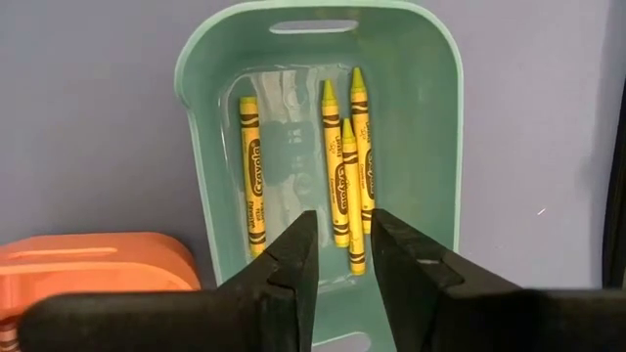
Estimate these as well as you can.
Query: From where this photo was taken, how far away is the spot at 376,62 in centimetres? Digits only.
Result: 15.5
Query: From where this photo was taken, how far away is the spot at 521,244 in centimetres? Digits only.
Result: 22.9
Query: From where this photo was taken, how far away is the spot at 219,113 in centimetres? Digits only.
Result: 15.2
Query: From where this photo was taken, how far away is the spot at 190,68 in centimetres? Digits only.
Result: 9.9
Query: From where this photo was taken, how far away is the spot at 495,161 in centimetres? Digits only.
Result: 20.7
